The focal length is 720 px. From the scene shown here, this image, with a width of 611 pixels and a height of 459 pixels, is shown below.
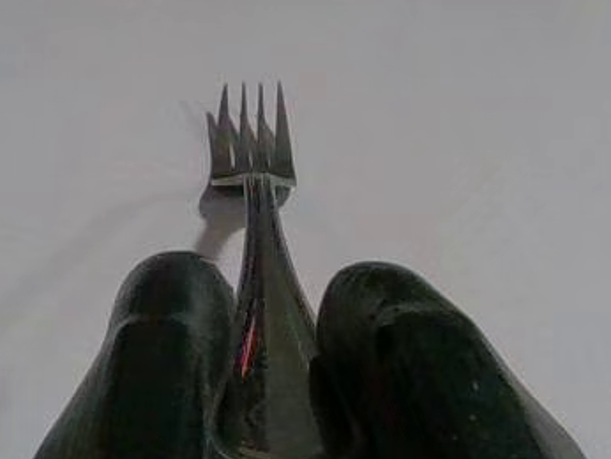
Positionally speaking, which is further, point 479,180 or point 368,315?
point 479,180

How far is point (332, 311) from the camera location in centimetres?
9.2

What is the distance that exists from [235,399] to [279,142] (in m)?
0.14

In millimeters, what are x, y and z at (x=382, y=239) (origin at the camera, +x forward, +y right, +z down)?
(190, 20, 2)

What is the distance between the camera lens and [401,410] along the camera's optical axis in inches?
2.83

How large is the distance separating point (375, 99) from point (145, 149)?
0.269 feet

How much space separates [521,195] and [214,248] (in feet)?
0.30

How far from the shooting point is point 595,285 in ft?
0.62

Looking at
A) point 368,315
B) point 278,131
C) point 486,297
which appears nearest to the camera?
point 368,315

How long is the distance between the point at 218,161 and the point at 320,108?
0.05 m

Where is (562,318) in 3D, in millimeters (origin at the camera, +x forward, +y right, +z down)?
(178, 60, 21)

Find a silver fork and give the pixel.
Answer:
(251, 173)

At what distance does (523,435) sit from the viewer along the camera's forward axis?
0.07 m

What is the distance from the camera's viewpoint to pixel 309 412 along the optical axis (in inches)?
3.53

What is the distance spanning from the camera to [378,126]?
0.756ft

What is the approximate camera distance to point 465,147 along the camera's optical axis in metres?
0.23

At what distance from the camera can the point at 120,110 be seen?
219 millimetres

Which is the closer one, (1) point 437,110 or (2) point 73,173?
(2) point 73,173
